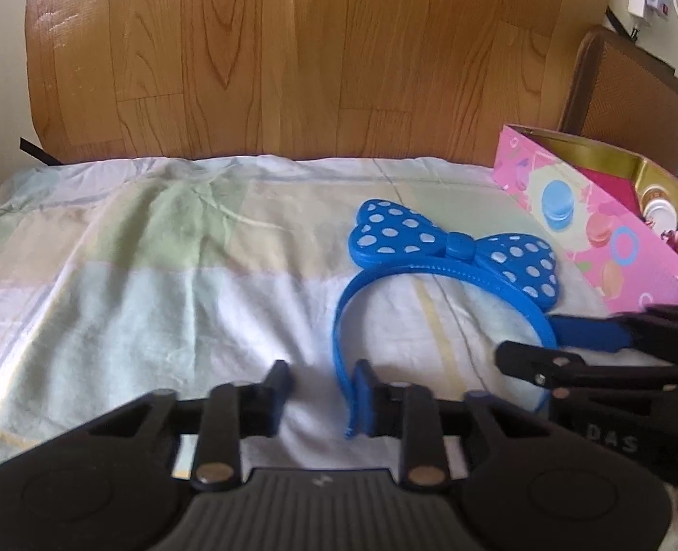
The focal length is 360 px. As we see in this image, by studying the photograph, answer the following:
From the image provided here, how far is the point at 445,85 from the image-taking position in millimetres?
370

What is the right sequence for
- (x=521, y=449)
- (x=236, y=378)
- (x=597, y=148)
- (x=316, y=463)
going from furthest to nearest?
(x=597, y=148)
(x=236, y=378)
(x=316, y=463)
(x=521, y=449)

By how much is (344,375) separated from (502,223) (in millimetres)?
225

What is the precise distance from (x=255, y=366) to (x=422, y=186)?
25.4 cm

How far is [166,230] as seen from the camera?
246mm

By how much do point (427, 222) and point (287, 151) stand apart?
22.4 centimetres

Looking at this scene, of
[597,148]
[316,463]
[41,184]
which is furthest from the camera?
[597,148]

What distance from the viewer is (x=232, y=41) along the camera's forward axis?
0.310 m

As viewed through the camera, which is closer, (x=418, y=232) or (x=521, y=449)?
(x=521, y=449)

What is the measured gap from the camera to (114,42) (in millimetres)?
282

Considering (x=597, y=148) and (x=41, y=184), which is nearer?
(x=41, y=184)

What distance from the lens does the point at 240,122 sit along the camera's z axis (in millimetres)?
372

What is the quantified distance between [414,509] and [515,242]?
9.37 inches

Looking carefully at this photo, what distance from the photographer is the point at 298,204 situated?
0.951 ft

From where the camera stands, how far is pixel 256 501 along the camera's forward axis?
5.1 centimetres

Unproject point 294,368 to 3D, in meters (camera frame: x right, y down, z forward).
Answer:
(-0.021, 0.043, 0.163)

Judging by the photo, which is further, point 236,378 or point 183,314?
point 183,314

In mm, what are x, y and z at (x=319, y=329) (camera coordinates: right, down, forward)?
(-10, 28, 186)

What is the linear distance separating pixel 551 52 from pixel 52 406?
0.582 meters

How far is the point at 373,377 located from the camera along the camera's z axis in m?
0.125

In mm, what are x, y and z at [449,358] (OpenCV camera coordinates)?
(57, 42, 173)

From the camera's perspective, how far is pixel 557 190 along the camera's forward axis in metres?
0.279

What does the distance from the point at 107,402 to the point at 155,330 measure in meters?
0.049
